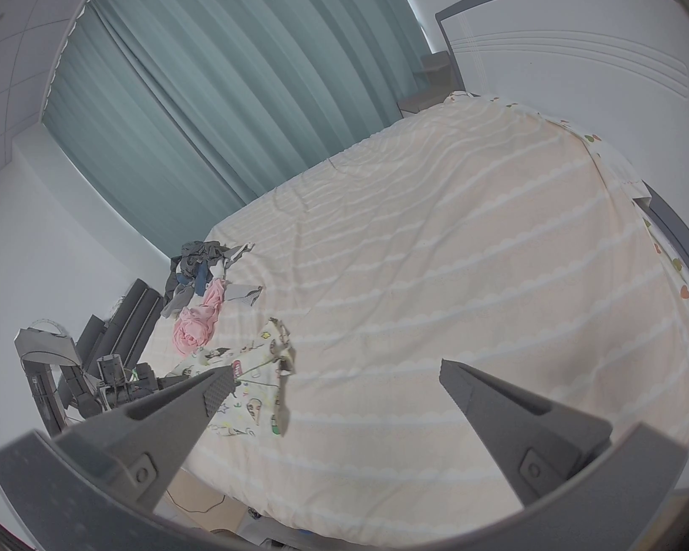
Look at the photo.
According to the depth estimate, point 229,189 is 159.6 centimeters from the camera.
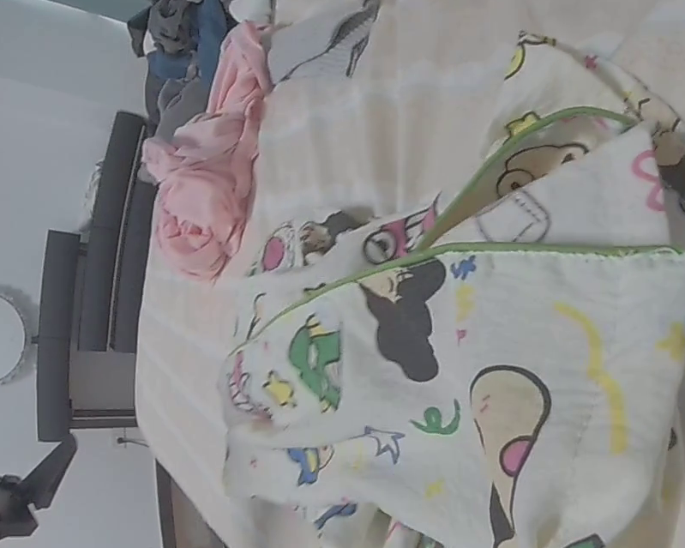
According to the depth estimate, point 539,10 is 20.2 centimeters from the camera.
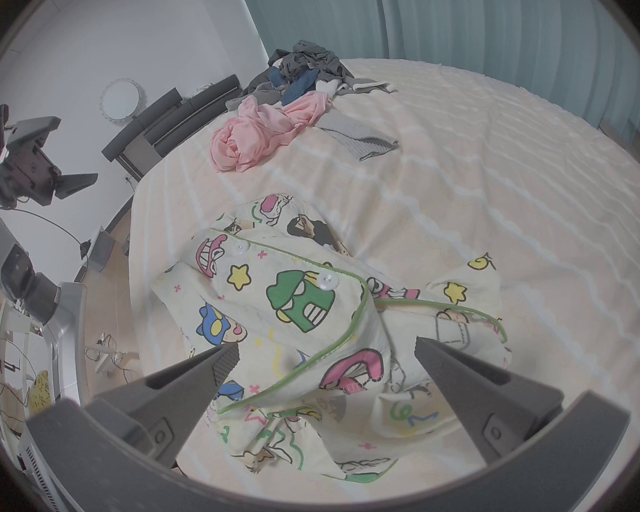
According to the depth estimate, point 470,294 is 13.4 centimeters from the camera.
